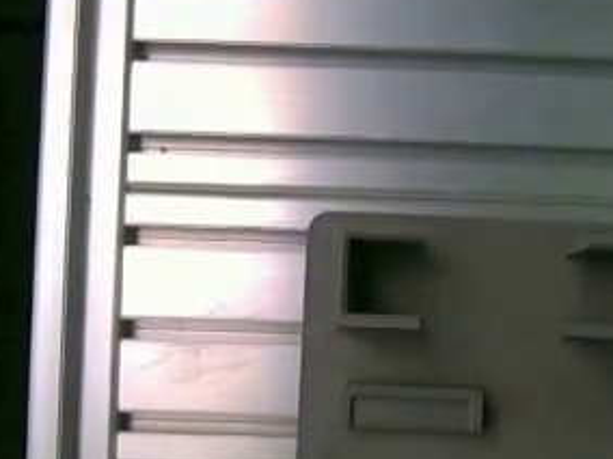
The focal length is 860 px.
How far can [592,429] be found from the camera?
344mm

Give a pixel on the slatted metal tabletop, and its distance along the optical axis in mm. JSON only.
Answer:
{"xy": [465, 46], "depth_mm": 372}

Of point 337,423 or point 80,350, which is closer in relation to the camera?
point 337,423

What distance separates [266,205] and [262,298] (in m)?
0.040

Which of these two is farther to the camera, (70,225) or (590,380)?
(70,225)

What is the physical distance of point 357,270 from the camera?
1.167ft

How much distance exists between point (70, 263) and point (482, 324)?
0.581ft

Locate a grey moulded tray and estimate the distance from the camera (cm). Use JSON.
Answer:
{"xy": [573, 412], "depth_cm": 34.6}

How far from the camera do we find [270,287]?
36.9 cm

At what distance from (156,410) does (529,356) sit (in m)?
0.160

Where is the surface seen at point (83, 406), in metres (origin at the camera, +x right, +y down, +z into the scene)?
(-0.094, 0.076, 0.371)

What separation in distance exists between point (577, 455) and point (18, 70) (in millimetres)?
1107

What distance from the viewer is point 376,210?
0.369 metres

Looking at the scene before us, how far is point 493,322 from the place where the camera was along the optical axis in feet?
1.156

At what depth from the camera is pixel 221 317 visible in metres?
0.370

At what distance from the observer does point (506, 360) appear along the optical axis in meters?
0.350

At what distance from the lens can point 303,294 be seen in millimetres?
367

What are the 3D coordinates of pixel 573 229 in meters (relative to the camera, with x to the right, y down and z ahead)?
(0.113, 0.000, 0.354)
